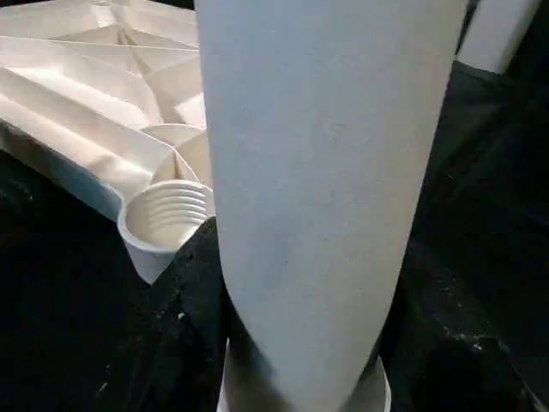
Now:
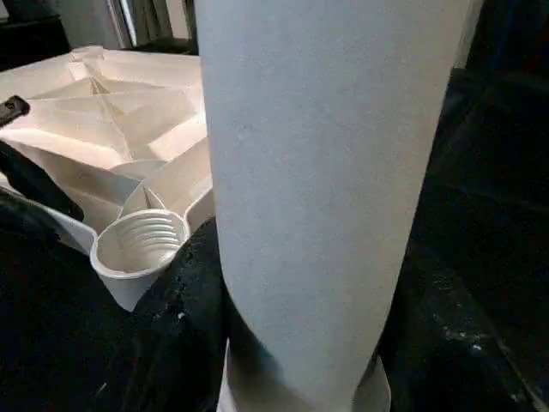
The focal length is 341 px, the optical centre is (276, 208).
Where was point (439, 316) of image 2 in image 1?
on the gripper
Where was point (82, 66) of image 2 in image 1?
[108, 11]
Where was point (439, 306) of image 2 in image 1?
on the gripper
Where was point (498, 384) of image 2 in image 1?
on the gripper
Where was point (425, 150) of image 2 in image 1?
on the gripper
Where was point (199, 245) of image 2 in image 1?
on the gripper
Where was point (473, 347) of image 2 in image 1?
on the gripper
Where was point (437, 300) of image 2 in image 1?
on the gripper
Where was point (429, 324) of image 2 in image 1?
on the gripper
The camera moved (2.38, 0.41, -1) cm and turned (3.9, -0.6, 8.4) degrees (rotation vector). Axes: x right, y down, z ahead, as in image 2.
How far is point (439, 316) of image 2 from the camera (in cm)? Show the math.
In image 1: it moves with the camera, so can't triangulate
Estimated depth ~ 6.0 cm
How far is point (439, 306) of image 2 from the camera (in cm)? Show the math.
In image 1: it moves with the camera, so can't triangulate
Estimated depth ~ 6.2 cm
